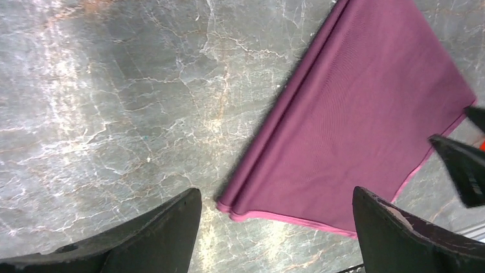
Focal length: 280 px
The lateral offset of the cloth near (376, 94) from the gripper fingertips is 102 millimeters to the right.
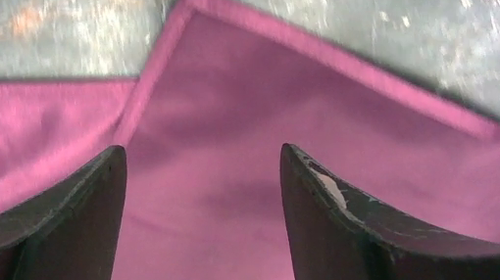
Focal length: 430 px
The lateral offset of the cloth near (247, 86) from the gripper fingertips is 22 millimeters to the right.
